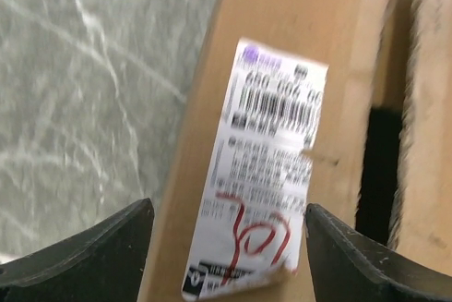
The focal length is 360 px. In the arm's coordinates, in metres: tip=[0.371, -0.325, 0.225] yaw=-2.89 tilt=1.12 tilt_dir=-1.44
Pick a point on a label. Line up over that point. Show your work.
Label: pixel (248, 230)
Spot straight below the gripper: (220, 214)
Gap right in the image: about 0.013 m
Gap up in the image: about -0.006 m
Image right, in the arm's axes = (cos(yaw), sin(yaw)) = (cos(-2.89), sin(-2.89)) = (-0.969, -0.249)
Image up, in the arm's axes = (-sin(yaw), cos(yaw)) = (0.249, -0.969)
Move = gap right * image right + gap up * image up = 0.013 * (-0.969, -0.249) + (-0.006) * (0.249, -0.969) = (-0.014, 0.003) m
Target = tip + move = (0.371, -0.325) + (-0.014, 0.003) = (0.357, -0.322) m
Distance to move = sqrt((-0.014)^2 + 0.003^2) = 0.014 m
Already lined up (within 0.02 m)? 0.014 < 0.02, so yes
